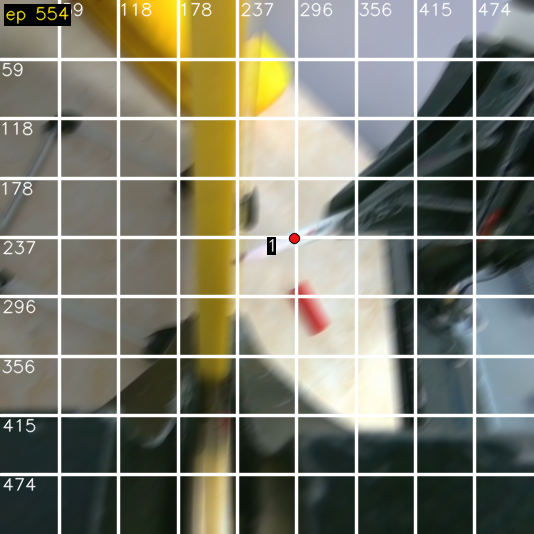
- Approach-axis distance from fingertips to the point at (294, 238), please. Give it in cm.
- Around 11.1 cm.
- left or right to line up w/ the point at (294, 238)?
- Right.
